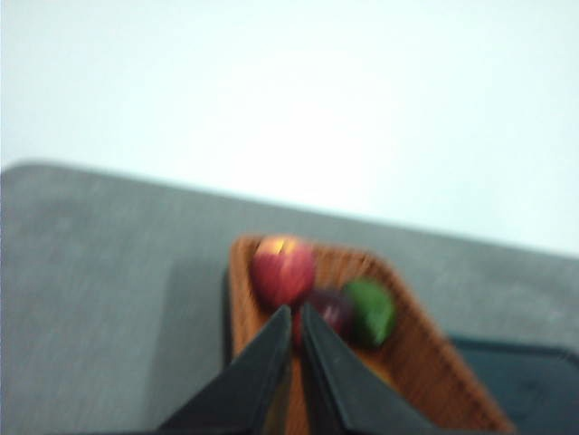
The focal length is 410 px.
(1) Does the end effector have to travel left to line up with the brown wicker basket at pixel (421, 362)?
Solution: No.
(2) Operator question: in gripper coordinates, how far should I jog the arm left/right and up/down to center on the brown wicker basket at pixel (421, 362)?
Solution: 11.3 centimetres to the right, 18.5 centimetres down.
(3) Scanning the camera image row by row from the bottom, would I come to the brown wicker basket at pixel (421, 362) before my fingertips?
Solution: Yes.
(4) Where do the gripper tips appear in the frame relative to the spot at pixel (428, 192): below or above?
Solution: Below.
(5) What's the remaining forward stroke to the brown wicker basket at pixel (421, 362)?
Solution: 20.3 centimetres.
